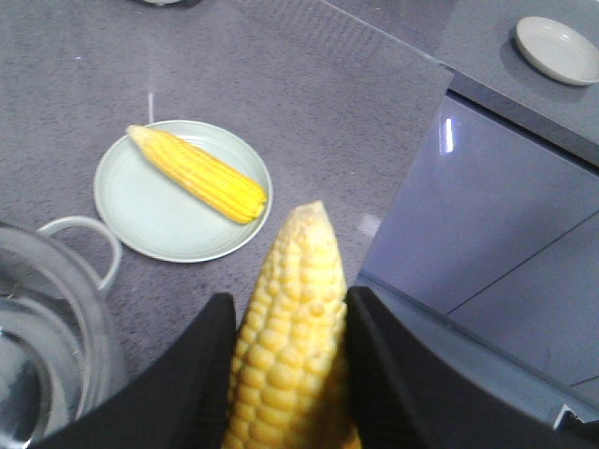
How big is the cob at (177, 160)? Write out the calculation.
True size ≈ 18.0 cm
Edge pixels: (127, 129), (261, 211)
Apparent size = √((261 − 127)² + (211 − 129)²) = 157 px
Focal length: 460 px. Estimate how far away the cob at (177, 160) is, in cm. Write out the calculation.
Distance = focal length × true size / apparent size = 460 × 18.0 / 157 = 52.7 cm
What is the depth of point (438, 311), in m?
1.40
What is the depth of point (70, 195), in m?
0.48
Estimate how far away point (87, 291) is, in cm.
33.3
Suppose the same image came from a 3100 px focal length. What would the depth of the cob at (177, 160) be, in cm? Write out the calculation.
Distance = focal length × true size / apparent size = 3100 × 18.0 / 157 = 355.4 cm
